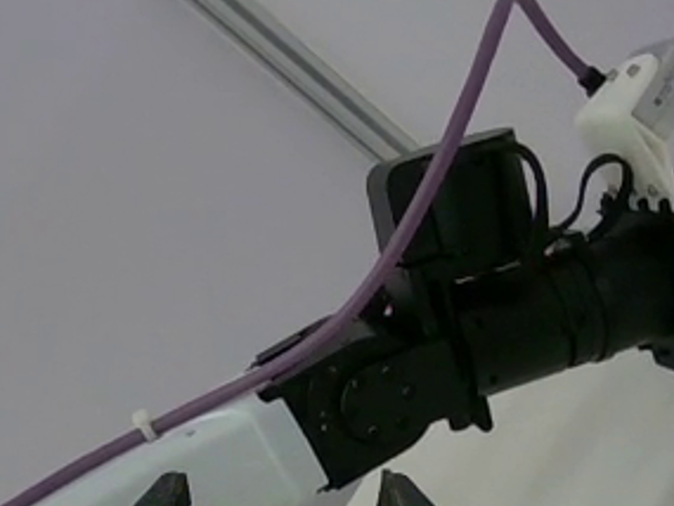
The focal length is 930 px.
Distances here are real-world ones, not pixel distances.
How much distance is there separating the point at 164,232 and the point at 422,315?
0.455 m

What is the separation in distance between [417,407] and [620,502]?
18.5 cm

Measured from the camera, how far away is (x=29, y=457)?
771mm

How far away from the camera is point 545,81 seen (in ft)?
2.257

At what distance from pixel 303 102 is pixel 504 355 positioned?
1.651 feet

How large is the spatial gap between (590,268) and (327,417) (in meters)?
0.140

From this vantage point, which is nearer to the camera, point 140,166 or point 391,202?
point 391,202

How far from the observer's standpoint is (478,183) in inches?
16.44

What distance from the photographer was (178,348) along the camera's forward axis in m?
0.824

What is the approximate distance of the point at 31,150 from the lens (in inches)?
31.13

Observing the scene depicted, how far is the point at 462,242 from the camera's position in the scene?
0.419 metres

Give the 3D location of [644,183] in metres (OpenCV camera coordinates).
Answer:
(0.142, -0.031, 0.438)

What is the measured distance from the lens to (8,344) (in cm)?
77.3

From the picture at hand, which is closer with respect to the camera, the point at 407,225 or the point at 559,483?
the point at 407,225

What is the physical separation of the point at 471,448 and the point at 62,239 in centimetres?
38.7

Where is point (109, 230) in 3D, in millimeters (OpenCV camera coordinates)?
(-199, -19, 810)

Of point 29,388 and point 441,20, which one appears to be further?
point 29,388

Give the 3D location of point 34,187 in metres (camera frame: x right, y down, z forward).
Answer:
(-0.258, -0.054, 0.789)

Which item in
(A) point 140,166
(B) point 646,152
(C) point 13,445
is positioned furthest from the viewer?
(A) point 140,166

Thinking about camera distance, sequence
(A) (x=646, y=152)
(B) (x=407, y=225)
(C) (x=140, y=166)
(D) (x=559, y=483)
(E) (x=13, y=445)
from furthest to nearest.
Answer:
1. (C) (x=140, y=166)
2. (E) (x=13, y=445)
3. (D) (x=559, y=483)
4. (A) (x=646, y=152)
5. (B) (x=407, y=225)

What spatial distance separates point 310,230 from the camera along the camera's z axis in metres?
0.876

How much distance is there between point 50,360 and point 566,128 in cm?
46.3

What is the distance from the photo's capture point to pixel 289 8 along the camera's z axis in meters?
0.817
